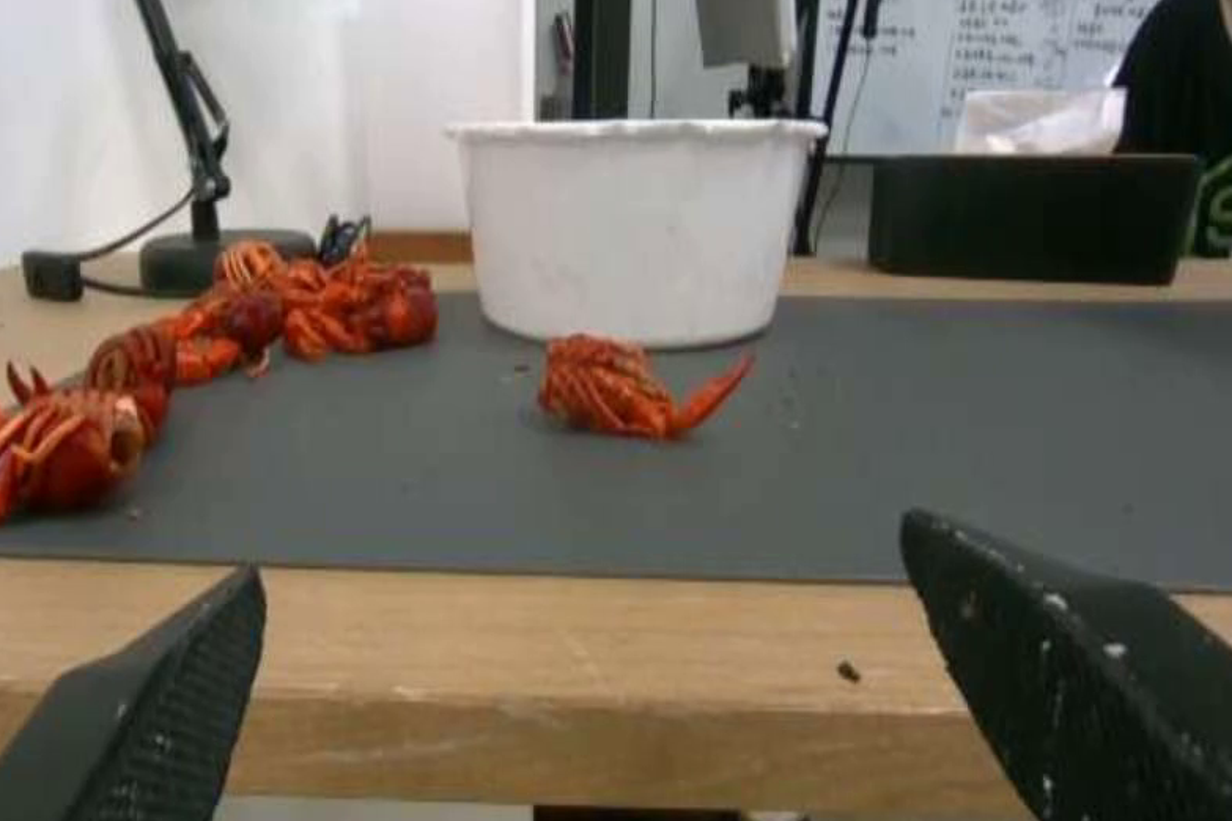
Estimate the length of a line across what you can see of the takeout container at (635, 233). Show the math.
True span ≈ 17.9 cm
Opposite edges: (472, 235), (789, 233)
Span in the image = √((789 − 472)² + (235 − 233)²) = 317 px
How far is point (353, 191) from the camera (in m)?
0.77
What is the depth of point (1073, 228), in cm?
62.1
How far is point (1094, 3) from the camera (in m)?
2.20
